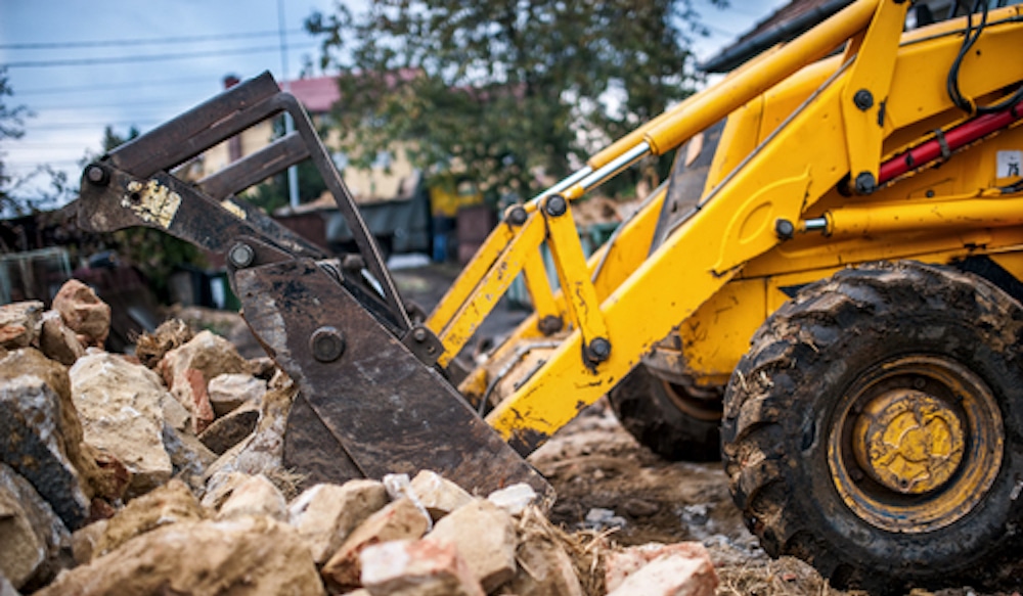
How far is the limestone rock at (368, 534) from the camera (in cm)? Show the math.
Edge pixels: (325, 583), (420, 506)
Real span ≈ 32.6 cm
Apparent span = √((420 - 325)² + (583 - 506)²) = 122 px
Focal length ≈ 820 px
Distance from the camera = focal length · real span / apparent span = 820 · 32.6 / 122 = 219.1 cm
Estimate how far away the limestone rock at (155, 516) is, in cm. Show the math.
Edge pixels: (92, 554), (206, 512)
Real span ≈ 33.3 cm
Apparent span = √((206 - 92)² + (554 - 512)²) = 121 px
Distance from the camera = focal length · real span / apparent span = 820 · 33.3 / 121 = 225.7 cm
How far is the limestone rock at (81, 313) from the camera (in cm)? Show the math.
Edge pixels: (60, 287), (107, 336)
Real span ≈ 33.3 cm
Apparent span = √((107 - 60)² + (336 - 287)²) = 68 px
Distance from the camera = focal length · real span / apparent span = 820 · 33.3 / 68 = 401.6 cm
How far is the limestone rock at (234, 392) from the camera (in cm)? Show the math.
Edge pixels: (207, 389), (266, 389)
Real span ≈ 27.3 cm
Apparent span = 266 - 207 = 59 px
Distance from the camera = focal length · real span / apparent span = 820 · 27.3 / 59 = 379.4 cm
